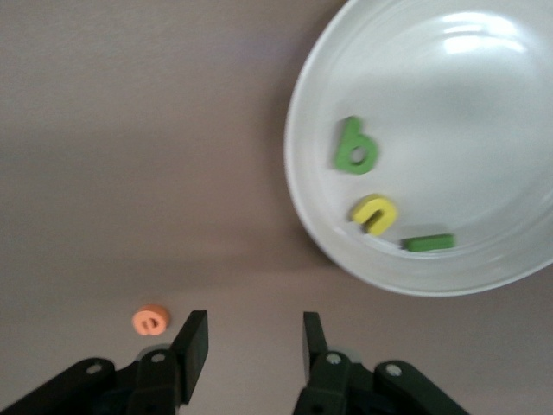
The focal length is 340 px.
how far left or right do the fingers have to go to be in line with the plate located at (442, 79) About 10.5 centimetres to the right, I think.
How far forward is the plate, measured from the fingertips along where the gripper points? Approximately 4.1 centimetres.
Please tell me if, in the camera image, the end effector must shift up or down to be aimed at the plate. It's up.
